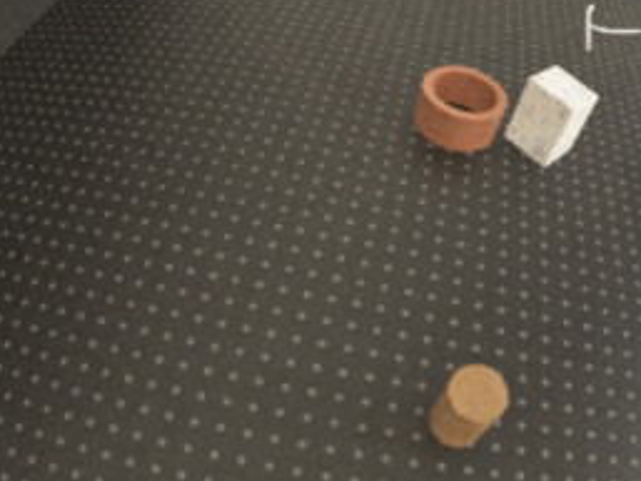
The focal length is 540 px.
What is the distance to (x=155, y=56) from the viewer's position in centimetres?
67.2

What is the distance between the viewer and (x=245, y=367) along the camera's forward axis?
1.405ft

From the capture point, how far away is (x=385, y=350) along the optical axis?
44.0 cm

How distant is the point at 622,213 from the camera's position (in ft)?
1.79

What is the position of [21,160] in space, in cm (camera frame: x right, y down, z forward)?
(-34.9, -9.7, 56.1)

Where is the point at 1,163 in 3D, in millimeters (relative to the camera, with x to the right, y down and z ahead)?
(-377, -97, 560)

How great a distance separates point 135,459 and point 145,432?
0.02 meters

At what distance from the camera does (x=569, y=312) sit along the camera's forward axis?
465mm

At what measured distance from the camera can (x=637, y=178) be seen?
0.58 m

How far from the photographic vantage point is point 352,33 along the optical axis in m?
0.71

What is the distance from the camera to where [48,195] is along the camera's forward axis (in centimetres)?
53.1

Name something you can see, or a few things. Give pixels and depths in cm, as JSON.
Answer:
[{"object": "cylinder", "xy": [467, 404], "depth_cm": 34.3}, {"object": "box", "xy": [549, 115], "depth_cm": 53.6}]
